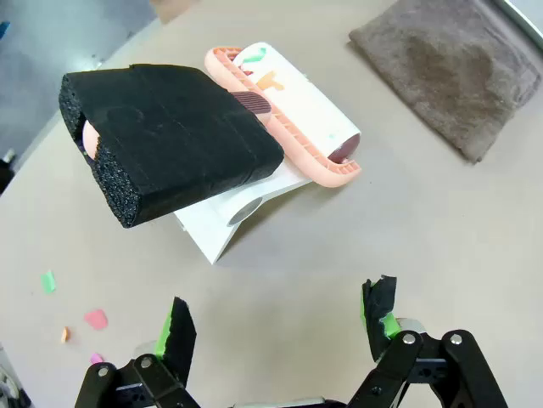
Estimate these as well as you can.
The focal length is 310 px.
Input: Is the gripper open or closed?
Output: The gripper is open.
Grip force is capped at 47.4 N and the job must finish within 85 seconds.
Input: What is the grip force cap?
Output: 47.4 N
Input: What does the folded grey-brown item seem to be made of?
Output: Soft cloth
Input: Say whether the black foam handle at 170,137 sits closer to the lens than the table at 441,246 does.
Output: Yep
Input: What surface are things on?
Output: A pale beige tabletop
